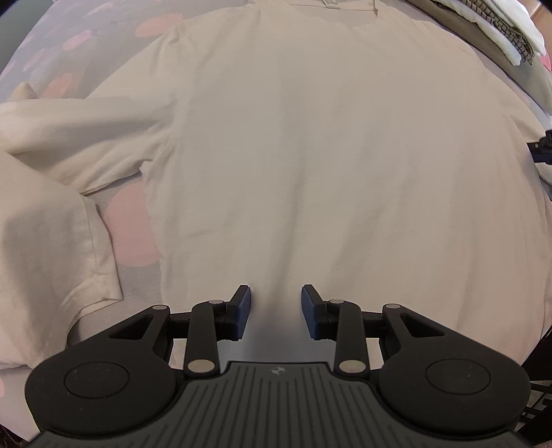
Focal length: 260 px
<question>how far away is point (225, 163) from the camera in this shot
Give it in millimeters. Format: JSON</question>
<answer>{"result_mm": 198}</answer>
<question>Give an estimate of the distance between point (259, 258) and point (191, 372). Give it in millimeters. Format: JSON</question>
<answer>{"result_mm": 128}</answer>
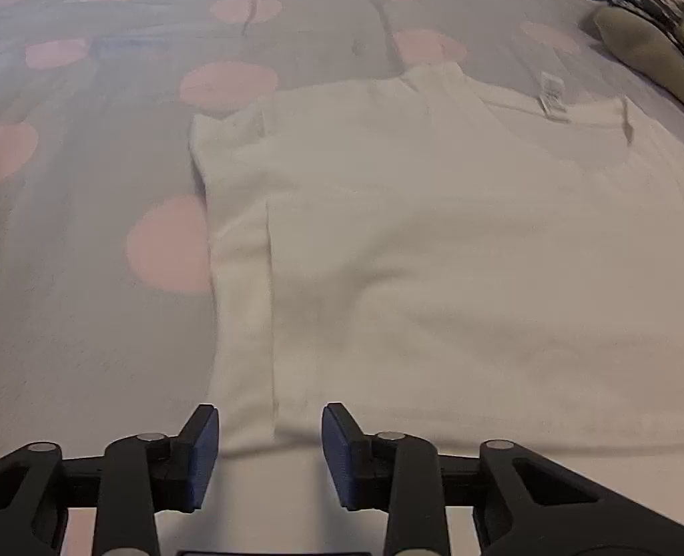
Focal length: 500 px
<question>how far away is point (496, 10) from the camera in this shot
Give it in millimeters. Format: JSON</question>
<answer>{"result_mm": 514}</answer>
<question>Give an estimate of the distance between point (143, 418) and point (145, 410). Give it in millimeters. Format: JSON</question>
<answer>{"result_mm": 4}</answer>
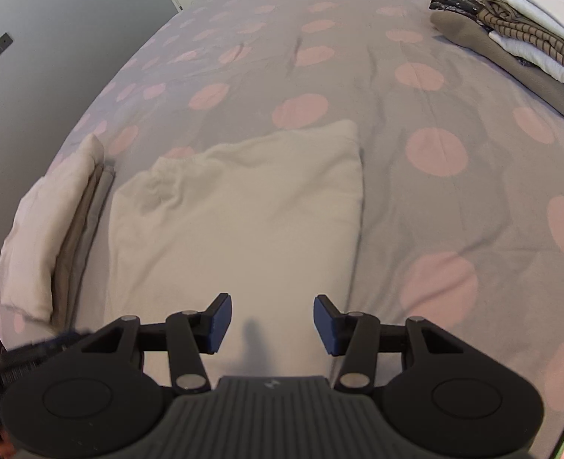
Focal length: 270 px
<question>how far away is point (326, 364) from the camera in this shot
Give it in millimeters. Format: JSON</question>
<answer>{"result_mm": 193}</answer>
<question>Give an estimate of the distance between point (326, 364) and point (114, 183). Give it in millimeters. Format: JSON</question>
<answer>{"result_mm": 407}</answer>
